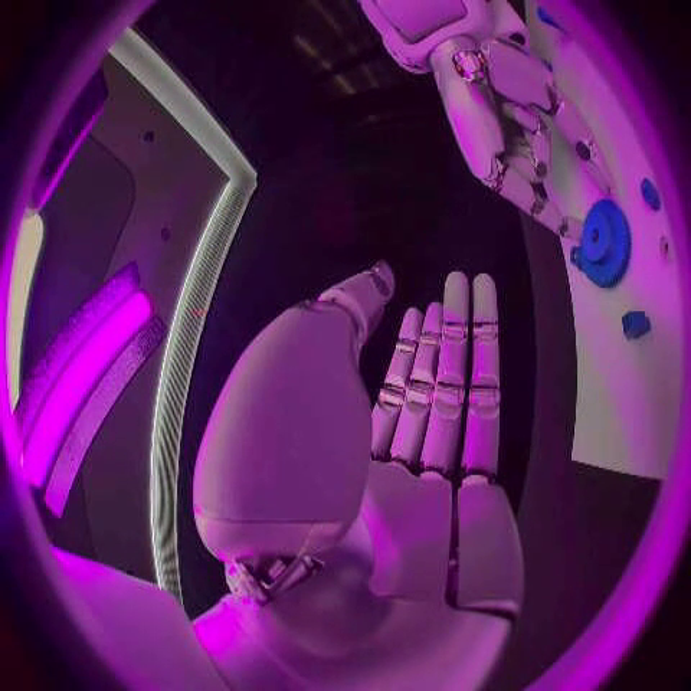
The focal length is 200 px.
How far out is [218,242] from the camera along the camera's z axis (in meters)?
1.074

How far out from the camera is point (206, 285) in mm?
994

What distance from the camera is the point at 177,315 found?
0.843 m

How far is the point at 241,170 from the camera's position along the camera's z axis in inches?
48.78

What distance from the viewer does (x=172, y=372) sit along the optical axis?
78.6cm
